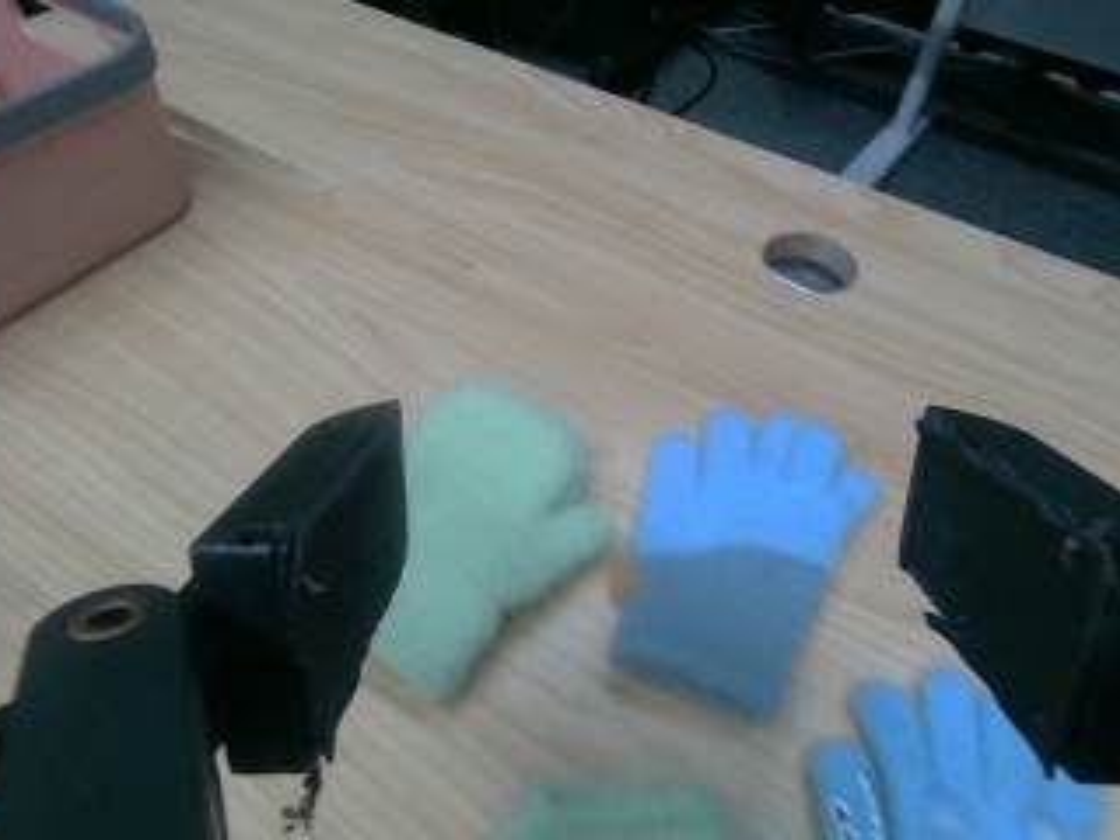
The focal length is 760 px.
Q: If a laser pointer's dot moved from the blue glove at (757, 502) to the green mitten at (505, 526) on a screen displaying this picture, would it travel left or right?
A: left
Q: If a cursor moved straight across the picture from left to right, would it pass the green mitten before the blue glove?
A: yes
